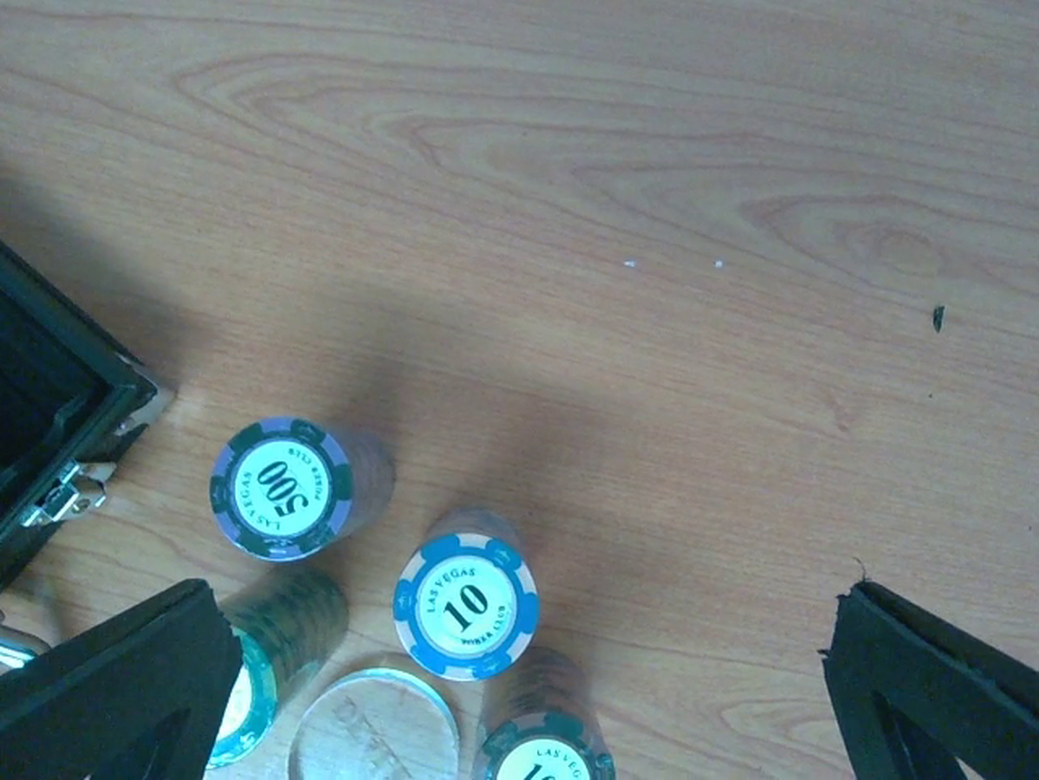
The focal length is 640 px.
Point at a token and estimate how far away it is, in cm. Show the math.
Position in the image: (466, 608)
Edges: (396, 623), (529, 572)
Size in pixels = √((529 − 396)² + (623 − 572)²) = 142 px
True size ≈ 3.9 cm
Depth = focal length × true size ÷ size in pixels = 640 × 3.9 ÷ 142 = 17.6 cm
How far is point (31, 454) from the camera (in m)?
0.211
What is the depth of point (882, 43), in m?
0.263
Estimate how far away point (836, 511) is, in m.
0.246
